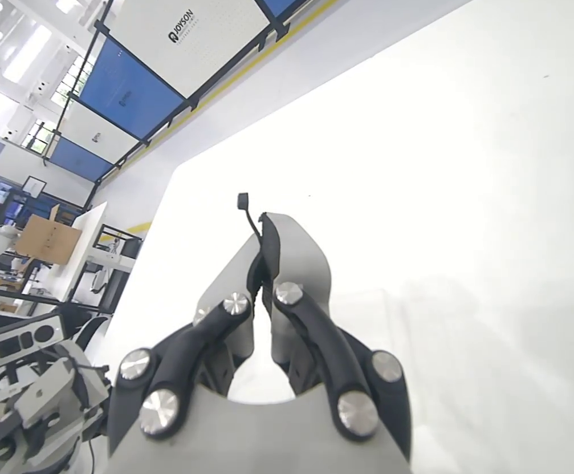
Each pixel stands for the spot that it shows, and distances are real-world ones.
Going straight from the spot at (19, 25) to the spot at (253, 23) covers 570.1cm.
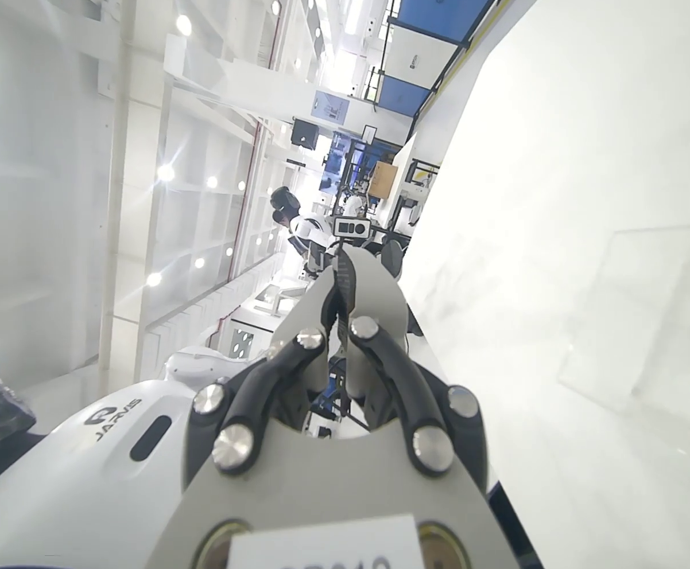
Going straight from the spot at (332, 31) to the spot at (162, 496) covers 777.3cm.
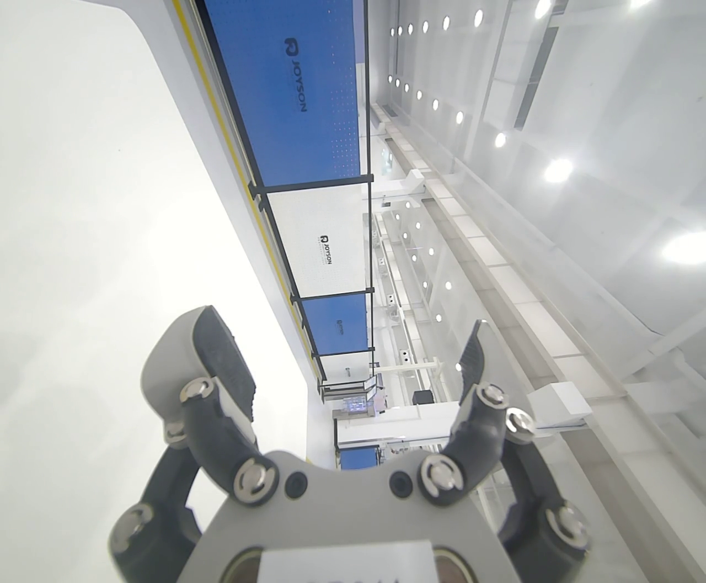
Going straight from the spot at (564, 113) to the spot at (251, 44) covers 356.6cm.
